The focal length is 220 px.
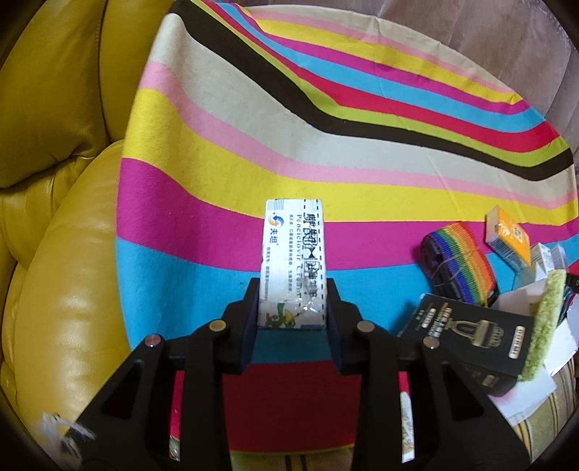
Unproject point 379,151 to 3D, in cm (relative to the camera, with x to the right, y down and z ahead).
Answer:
(10.4, -9.0, 24.2)

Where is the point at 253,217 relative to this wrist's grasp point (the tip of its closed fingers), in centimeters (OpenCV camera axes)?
(-2.9, -4.2, 3.6)

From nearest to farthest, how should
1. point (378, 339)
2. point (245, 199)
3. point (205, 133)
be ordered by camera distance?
1. point (378, 339)
2. point (205, 133)
3. point (245, 199)

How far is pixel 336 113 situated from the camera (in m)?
0.277

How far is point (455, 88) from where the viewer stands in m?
0.362

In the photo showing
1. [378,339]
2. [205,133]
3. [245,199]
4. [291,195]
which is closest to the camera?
[378,339]

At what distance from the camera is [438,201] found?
207 millimetres

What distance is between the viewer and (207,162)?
0.476ft

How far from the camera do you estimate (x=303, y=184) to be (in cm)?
19.6

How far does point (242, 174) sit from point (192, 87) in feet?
0.264

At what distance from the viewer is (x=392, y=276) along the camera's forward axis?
158mm

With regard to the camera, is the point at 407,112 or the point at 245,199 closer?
the point at 245,199

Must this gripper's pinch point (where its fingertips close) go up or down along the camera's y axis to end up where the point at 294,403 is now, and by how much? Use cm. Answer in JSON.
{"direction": "down", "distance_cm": 7.4}

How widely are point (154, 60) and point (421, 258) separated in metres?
0.248

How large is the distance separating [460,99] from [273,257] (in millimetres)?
592

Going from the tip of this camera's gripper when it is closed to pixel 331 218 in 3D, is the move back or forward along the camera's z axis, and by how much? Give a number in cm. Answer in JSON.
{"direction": "forward", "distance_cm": 5.2}

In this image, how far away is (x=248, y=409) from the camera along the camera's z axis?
0.102 metres

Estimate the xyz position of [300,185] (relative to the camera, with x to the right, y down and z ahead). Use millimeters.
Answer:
(7, -37, 195)

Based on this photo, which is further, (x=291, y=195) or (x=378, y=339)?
(x=291, y=195)

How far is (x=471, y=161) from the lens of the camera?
269 millimetres

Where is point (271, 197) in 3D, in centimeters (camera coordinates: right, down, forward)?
(-1.7, -2.4, 18.0)

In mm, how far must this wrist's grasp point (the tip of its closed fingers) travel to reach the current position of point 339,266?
46

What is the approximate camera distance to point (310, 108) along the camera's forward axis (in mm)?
246

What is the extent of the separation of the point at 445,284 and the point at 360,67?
0.415 meters

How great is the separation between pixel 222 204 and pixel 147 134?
73 millimetres

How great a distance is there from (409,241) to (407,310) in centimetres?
6.3

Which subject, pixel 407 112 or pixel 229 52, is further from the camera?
pixel 407 112
